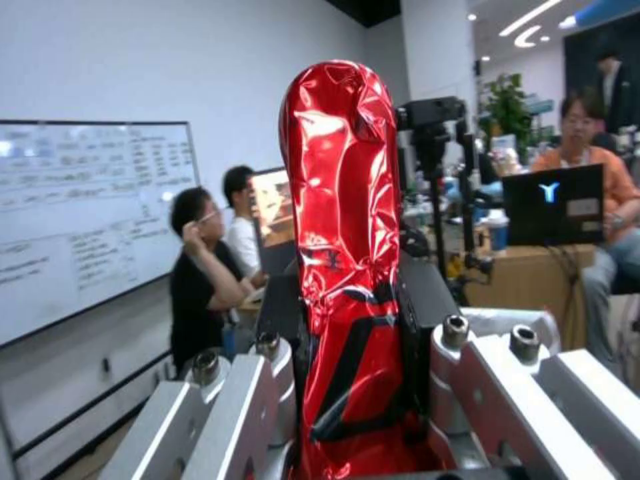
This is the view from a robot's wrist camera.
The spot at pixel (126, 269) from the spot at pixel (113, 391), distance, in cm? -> 70.1cm
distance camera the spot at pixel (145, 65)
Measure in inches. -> 101.3in
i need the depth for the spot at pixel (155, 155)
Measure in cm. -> 255.7cm
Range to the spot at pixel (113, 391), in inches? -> 94.2in
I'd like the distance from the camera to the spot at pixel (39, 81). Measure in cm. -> 202.2cm
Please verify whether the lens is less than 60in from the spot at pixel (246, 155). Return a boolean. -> false
